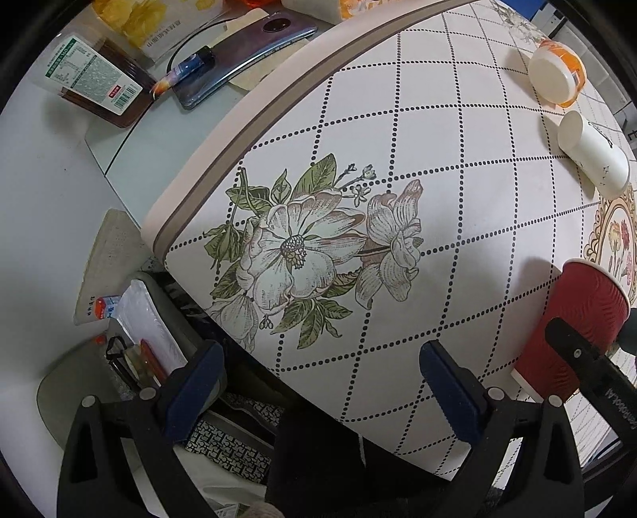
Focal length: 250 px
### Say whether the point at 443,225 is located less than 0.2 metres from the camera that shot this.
Yep.

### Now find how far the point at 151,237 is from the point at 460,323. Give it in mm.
275 millimetres.

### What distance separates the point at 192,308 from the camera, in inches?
26.3 inches.

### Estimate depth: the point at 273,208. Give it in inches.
6.9 inches.

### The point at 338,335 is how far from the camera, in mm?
174 millimetres.

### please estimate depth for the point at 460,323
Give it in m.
0.165 metres.

